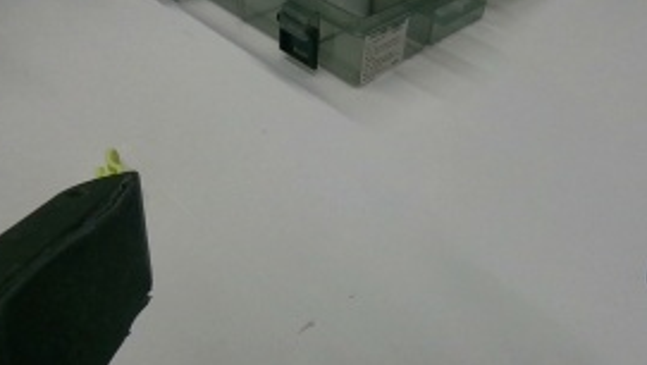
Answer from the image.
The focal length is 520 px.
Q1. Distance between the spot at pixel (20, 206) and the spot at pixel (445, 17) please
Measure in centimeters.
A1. 23.2

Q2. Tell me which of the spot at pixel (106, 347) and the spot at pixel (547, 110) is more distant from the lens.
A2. spot at pixel (547, 110)

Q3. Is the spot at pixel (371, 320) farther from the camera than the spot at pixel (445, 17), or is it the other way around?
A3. spot at pixel (445, 17)

